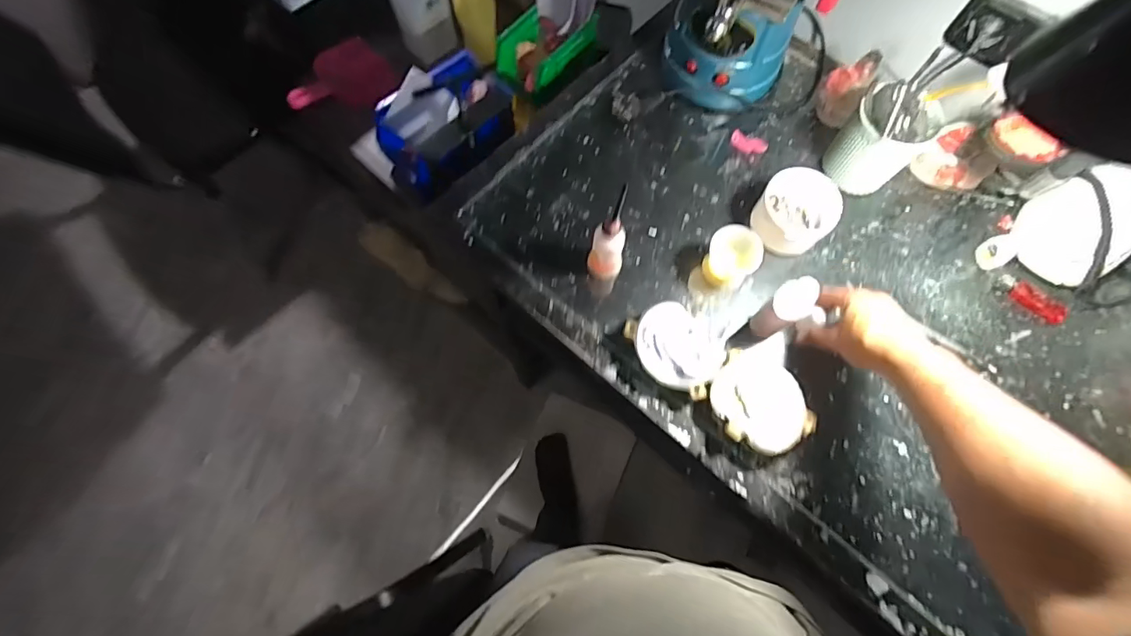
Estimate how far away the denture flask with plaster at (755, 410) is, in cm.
55.3
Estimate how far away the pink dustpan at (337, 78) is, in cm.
95.0
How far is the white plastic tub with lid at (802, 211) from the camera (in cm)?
63.1
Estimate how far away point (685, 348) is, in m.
0.558
